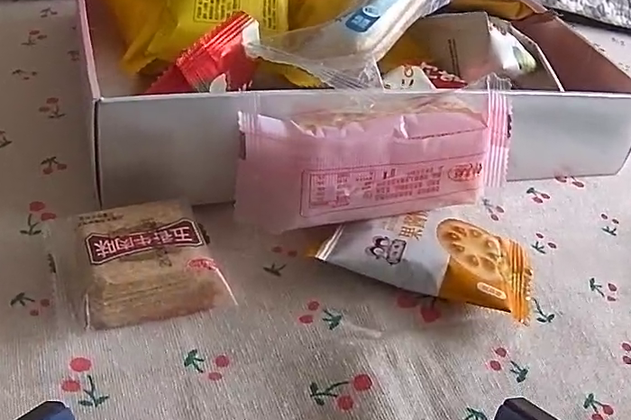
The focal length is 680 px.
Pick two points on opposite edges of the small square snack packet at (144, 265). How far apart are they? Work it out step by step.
True size ≈ 3.9 cm
Edge pixels: (133, 205), (155, 320)
Size in pixels = √((155 - 133)² + (320 - 205)²) = 117 px
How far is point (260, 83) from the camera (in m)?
0.253
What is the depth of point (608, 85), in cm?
30.8
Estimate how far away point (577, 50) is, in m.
0.327
